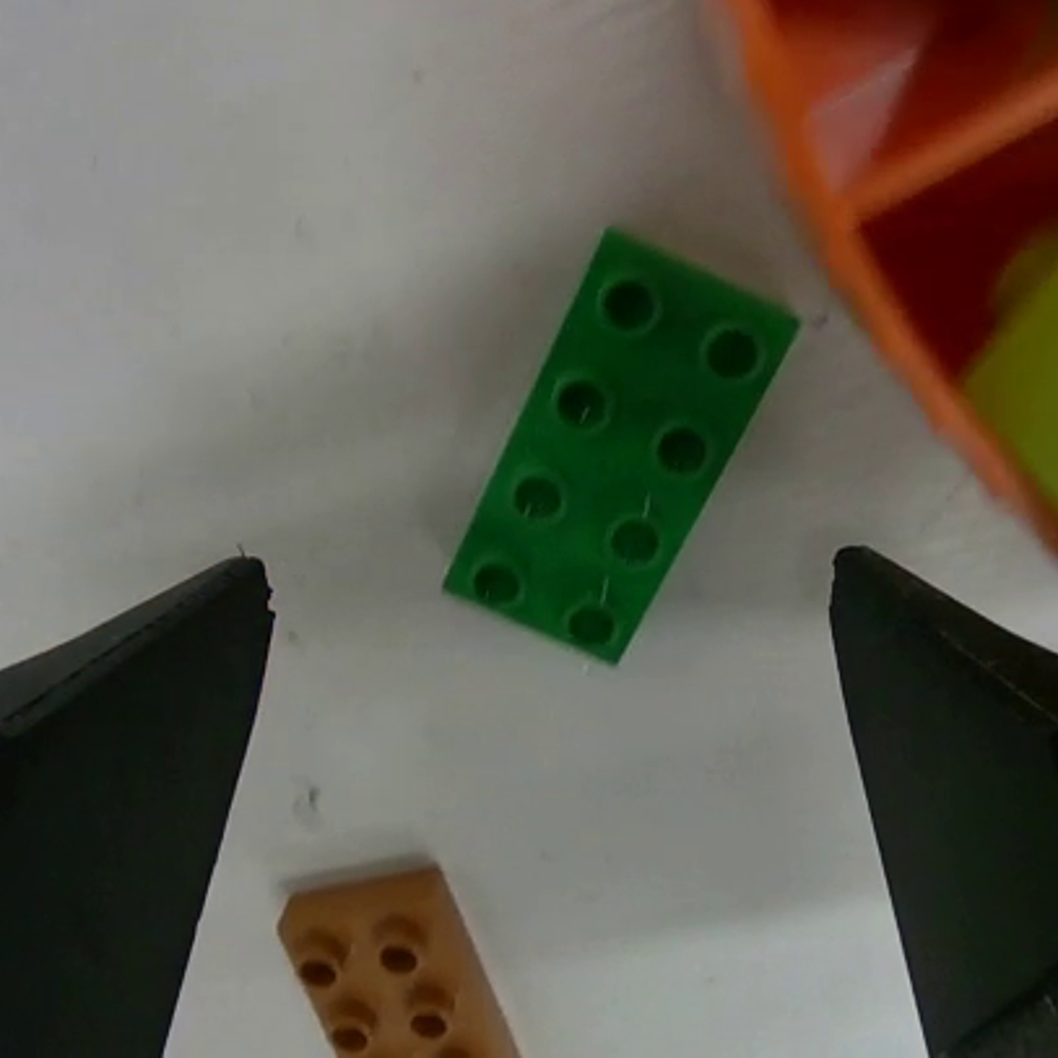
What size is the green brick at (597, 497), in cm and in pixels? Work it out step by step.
Physical size ≈ 6.2 cm
Edges: (535, 627), (705, 273)
Apparent size = √((705 − 535)² + (627 − 273)²) = 393 px
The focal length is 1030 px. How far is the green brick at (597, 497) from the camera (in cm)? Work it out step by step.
Distance from the camera = focal length × physical size / apparent size = 1030 × 6.2 / 393 = 16.2 cm
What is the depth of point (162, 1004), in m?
0.112
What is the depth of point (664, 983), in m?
0.199
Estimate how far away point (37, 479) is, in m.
0.175
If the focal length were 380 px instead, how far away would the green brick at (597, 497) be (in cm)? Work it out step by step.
Distance from the camera = focal length × physical size / apparent size = 380 × 6.2 / 393 = 6.0 cm
